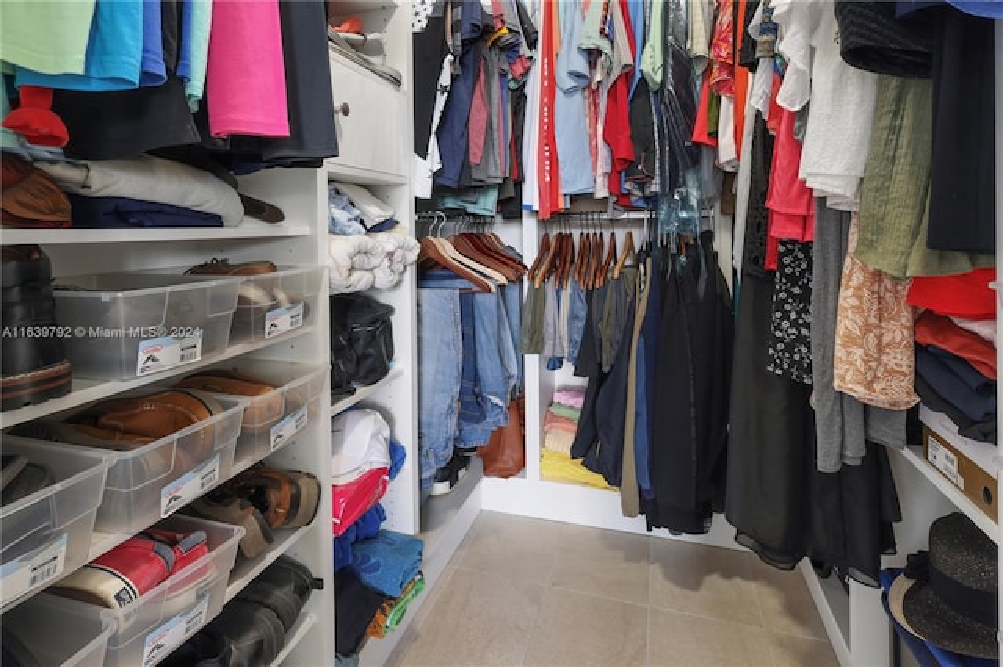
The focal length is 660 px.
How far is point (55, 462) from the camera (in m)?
0.761
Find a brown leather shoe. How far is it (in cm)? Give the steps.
Pixel: (151, 418)
Opposite edges: (68, 420), (223, 409)
Apparent span = sqrt((223 - 68)^2 + (420 - 409)^2) = 155 px
Physical span ≈ 21.1 cm
Distance = focal length * physical span / apparent span = 660 * 21.1 / 155 = 89.8 cm
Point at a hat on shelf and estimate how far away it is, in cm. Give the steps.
Pixel: (952, 589)
Opposite edges: (950, 514), (952, 650)
Apparent span = sqrt((952 - 950)^2 + (650 - 514)^2) = 136 px
Physical span ≈ 20.7 cm
Distance = focal length * physical span / apparent span = 660 * 20.7 / 136 = 100.5 cm
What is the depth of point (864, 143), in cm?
88.9
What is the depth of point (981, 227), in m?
0.720
